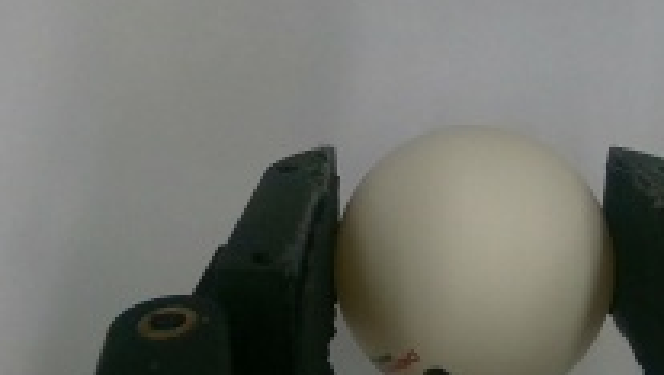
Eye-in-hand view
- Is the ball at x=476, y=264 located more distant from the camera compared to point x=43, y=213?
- Nope.
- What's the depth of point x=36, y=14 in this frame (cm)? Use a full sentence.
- Point x=36, y=14 is at a depth of 17.2 cm.
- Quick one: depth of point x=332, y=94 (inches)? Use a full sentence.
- The depth of point x=332, y=94 is 6.0 in.
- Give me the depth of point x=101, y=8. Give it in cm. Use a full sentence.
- From the lens, point x=101, y=8 is about 16.9 cm away.
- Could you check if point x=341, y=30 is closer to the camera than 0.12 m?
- Nope.
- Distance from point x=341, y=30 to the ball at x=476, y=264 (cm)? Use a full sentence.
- Measured in 3D, the distance from the ball at x=476, y=264 to point x=341, y=30 is 9.4 cm.
